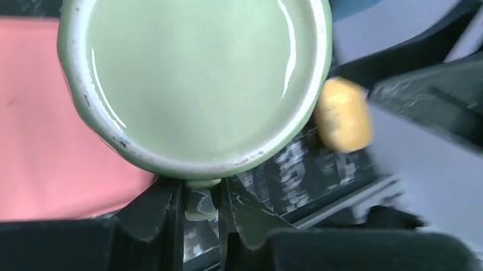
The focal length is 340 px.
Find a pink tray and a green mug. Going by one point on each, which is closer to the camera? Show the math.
Pink tray: pixel (16, 156), depth ≈ 32.9 cm
Green mug: pixel (195, 29), depth ≈ 9.1 cm
Comparison: 9.1 < 32.9
Answer: green mug
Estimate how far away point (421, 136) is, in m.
0.709
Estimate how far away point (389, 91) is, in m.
0.207
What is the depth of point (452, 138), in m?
0.209
